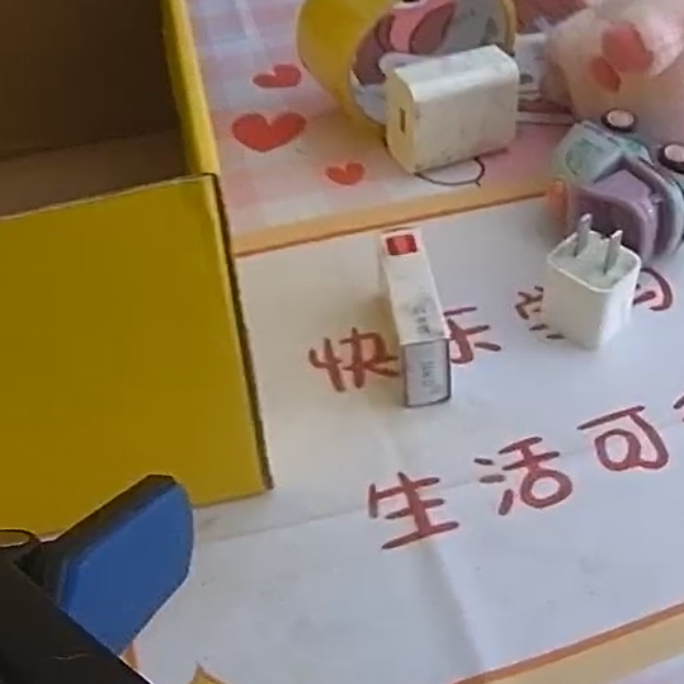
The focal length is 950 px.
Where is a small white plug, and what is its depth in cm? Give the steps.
Pixel: (591, 287)
Edges: (570, 340), (604, 235)
Size in pixels = √((604 - 570)² + (340 - 235)²) = 110 px
Actual size ≈ 3.8 cm
Depth = focal length · actual size / size in pixels = 950 · 3.8 / 110 = 32.8 cm
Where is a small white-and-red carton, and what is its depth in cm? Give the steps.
Pixel: (414, 319)
Edges: (402, 232), (433, 404)
Size in pixels = √((433 - 402)² + (404 - 232)²) = 175 px
Actual size ≈ 5.8 cm
Depth = focal length · actual size / size in pixels = 950 · 5.8 / 175 = 31.5 cm
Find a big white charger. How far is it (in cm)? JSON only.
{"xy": [458, 109], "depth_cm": 38.5}
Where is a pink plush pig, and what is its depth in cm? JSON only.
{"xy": [668, 59], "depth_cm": 35.6}
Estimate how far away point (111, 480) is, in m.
0.25
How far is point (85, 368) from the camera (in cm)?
21.8
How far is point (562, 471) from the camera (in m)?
0.29
